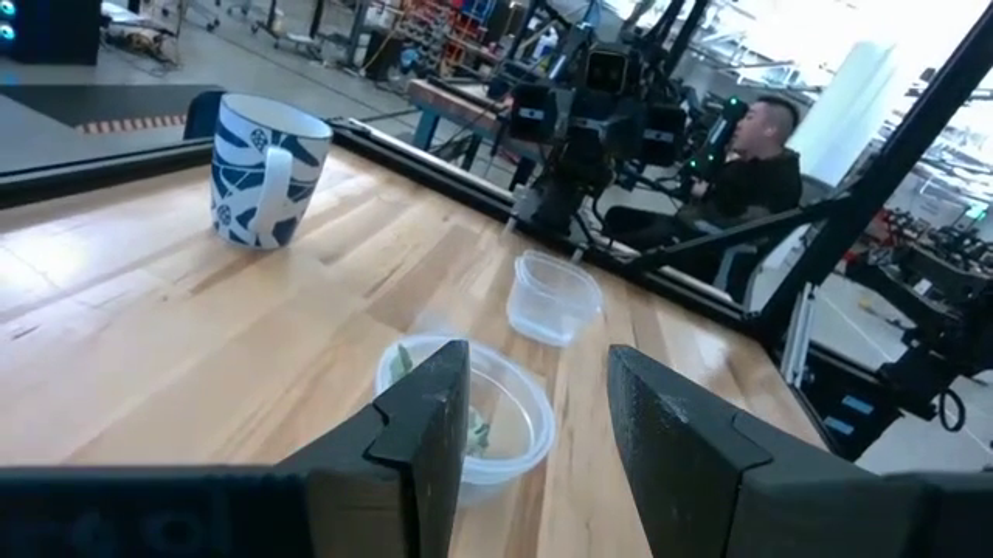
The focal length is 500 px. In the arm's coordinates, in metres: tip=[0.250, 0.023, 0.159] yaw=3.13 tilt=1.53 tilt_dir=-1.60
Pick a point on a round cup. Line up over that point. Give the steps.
Round cup: at (534, 419)
Where the gripper would land: below the image
Error right in the image ≈ 0.057 m
Error up in the image ≈ 0.150 m
Image right, in the arm's axes = (cos(yaw), sin(yaw)) = (cos(3.13), sin(3.13)) = (-1.000, 0.012)
Image up, in the arm's axes = (-sin(yaw), cos(yaw)) = (-0.012, -1.000)
Move = error right × image right + error up × image up = 0.057 × (-1.000, 0.012) + 0.150 × (-0.012, -1.000) = (-0.059, -0.149) m
New position = tip + move = (0.250, 0.023) + (-0.059, -0.149) = (0.191, -0.126) m
Length of the move = √((-0.059)² + (-0.149)²) = 0.160 m
Lined up before moving (within 0.02 m)? 0.160 ≥ 0.02, so no
